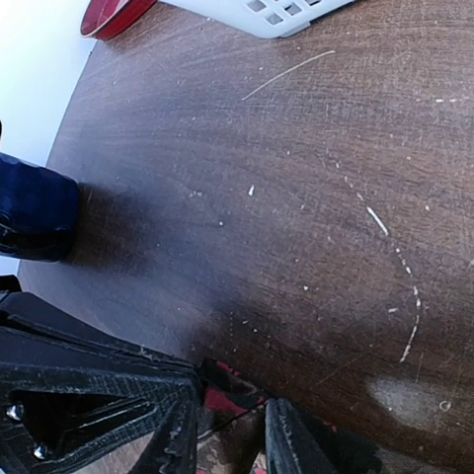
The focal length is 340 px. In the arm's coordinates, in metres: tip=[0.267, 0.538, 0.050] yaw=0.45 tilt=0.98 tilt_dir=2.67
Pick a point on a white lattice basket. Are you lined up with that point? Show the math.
White lattice basket: pixel (265, 19)
Spot straight below the gripper: (233, 414)
Gap right in the image ≈ 0.021 m
Gap up in the image ≈ 0.159 m
Image right, in the arm's axes = (cos(yaw), sin(yaw)) = (cos(0.45), sin(0.45)) = (0.900, 0.435)
Image up, in the arm's axes = (-sin(yaw), cos(yaw)) = (-0.435, 0.900)
Move = gap right · image right + gap up · image up = 0.021 · (0.900, 0.435) + 0.159 · (-0.435, 0.900) = (-0.050, 0.152) m
Target = tip + move = (0.267, 0.538) + (-0.050, 0.152) = (0.217, 0.690) m
Distance to move = √((-0.050)² + 0.152²) = 0.160 m
Lined up (within 0.02 m)? 0.160 ≥ 0.02, so no
